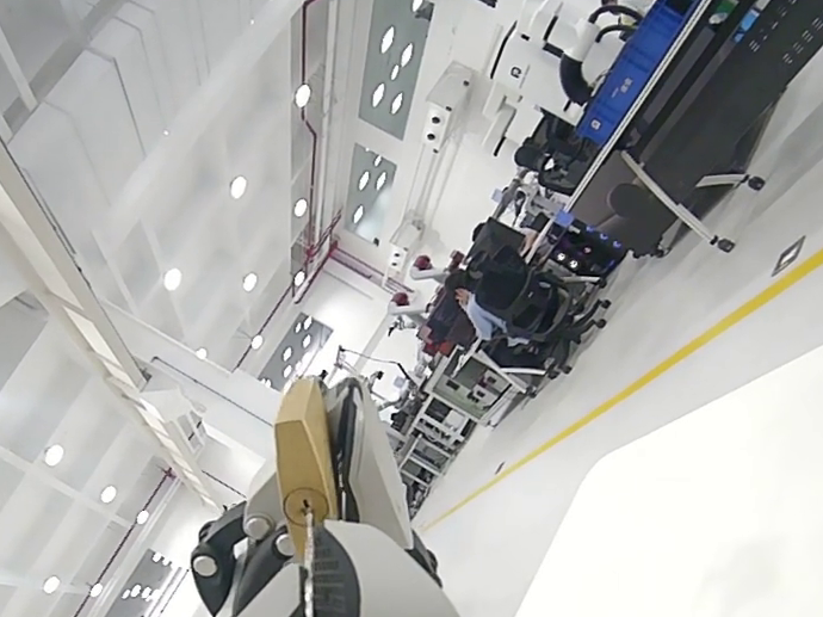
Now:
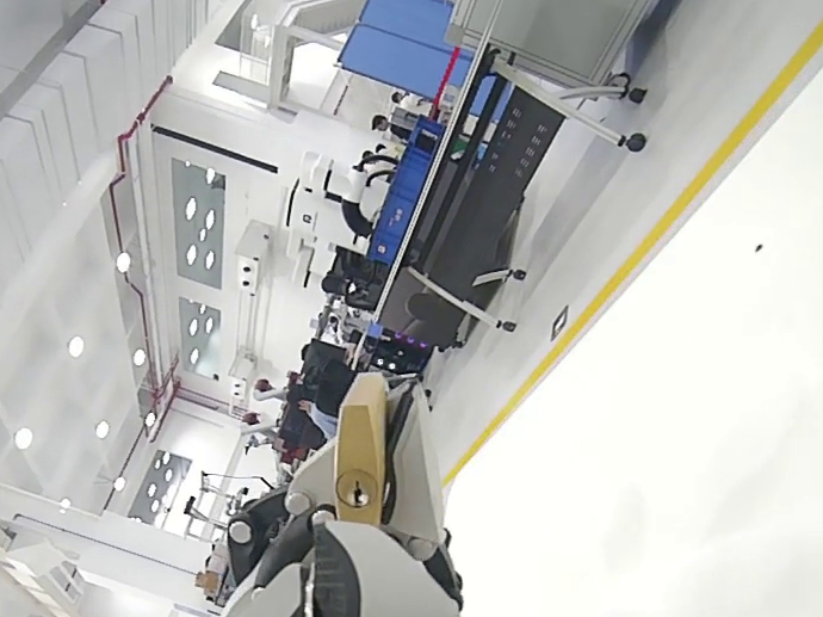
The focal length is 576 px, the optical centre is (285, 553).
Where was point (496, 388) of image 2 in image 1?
[700, 314]
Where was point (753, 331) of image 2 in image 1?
out of view
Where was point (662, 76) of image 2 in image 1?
out of view
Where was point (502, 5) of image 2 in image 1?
out of view
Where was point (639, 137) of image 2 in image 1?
out of view
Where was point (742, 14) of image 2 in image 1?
out of view
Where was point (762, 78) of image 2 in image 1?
out of view
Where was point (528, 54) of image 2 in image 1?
out of view
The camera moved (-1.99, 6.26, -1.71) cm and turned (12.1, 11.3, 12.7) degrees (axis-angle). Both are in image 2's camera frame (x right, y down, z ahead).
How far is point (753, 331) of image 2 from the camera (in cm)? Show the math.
Match in image 1: out of view, so can't triangulate
Depth by eye ≈ 26.6 cm
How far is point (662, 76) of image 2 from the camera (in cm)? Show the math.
Match in image 1: out of view, so can't triangulate
Depth by eye ≈ 198.5 cm
